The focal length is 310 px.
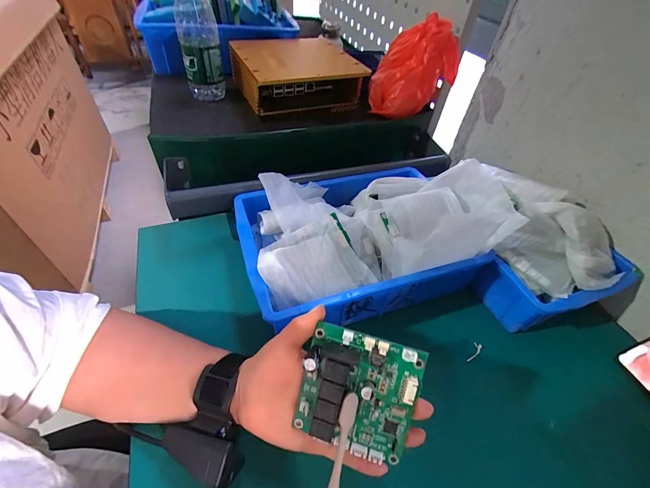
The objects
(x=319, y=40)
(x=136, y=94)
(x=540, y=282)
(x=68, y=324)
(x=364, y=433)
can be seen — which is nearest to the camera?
(x=364, y=433)

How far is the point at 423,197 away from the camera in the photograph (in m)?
0.367

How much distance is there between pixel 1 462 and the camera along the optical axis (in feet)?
0.629

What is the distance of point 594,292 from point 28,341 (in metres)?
0.557

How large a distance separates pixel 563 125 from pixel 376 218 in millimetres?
307

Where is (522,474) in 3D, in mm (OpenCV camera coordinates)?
(197, 229, 304)

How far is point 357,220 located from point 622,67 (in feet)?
1.154

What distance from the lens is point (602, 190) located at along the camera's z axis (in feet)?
1.329

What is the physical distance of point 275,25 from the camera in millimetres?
541

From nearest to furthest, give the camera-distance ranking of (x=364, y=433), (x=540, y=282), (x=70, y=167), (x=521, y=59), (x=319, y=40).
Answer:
(x=364, y=433) < (x=540, y=282) < (x=521, y=59) < (x=319, y=40) < (x=70, y=167)

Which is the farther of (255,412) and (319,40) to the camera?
(319,40)

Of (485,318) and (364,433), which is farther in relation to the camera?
(485,318)

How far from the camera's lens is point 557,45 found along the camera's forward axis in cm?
41.2

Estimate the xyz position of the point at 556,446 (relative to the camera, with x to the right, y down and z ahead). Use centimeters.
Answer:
(23.8, 20.8, 31.4)

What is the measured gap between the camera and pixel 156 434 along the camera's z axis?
0.920 ft

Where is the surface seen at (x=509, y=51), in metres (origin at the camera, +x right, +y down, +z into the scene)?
(0.285, -0.297, 0.471)

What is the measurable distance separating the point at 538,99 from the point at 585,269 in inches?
10.40

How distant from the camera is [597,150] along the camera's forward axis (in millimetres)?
397

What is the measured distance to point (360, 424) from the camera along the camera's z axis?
0.244m

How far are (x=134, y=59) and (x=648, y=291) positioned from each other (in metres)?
2.927

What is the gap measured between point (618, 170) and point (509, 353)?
0.876ft

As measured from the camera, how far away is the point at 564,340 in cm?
39.1

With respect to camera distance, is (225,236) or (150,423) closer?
(150,423)
